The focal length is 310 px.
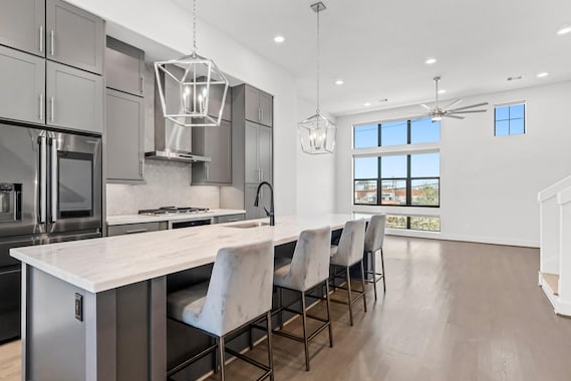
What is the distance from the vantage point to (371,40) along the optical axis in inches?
183

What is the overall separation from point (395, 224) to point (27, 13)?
27.4 ft

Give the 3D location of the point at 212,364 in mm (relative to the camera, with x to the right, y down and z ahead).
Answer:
(-483, 1145, 2010)

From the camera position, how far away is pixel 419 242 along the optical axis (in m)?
7.39

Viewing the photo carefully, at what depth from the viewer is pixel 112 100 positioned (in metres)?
3.32

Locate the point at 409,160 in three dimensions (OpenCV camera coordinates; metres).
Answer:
(3.24, -0.77, 8.35)

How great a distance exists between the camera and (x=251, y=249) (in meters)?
1.53

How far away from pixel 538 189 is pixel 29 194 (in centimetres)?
844

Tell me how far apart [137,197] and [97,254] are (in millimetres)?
2571

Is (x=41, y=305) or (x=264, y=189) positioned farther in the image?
(x=264, y=189)

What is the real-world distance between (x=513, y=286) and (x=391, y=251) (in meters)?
2.37

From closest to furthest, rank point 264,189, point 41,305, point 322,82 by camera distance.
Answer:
point 41,305, point 264,189, point 322,82

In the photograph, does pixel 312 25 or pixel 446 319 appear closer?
pixel 446 319

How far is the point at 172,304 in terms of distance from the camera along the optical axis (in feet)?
5.35

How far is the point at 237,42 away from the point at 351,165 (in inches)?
213

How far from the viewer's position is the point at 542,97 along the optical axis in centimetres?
671

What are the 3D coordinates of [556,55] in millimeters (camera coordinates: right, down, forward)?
(4356, -2168, 5270)

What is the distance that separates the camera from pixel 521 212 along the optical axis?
684 cm

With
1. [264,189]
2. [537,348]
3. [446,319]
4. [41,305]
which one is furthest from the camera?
[264,189]

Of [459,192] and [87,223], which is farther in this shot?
[459,192]

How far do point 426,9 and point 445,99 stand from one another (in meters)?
4.37

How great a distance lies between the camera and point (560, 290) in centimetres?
319

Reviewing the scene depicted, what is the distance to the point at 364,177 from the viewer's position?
29.7ft
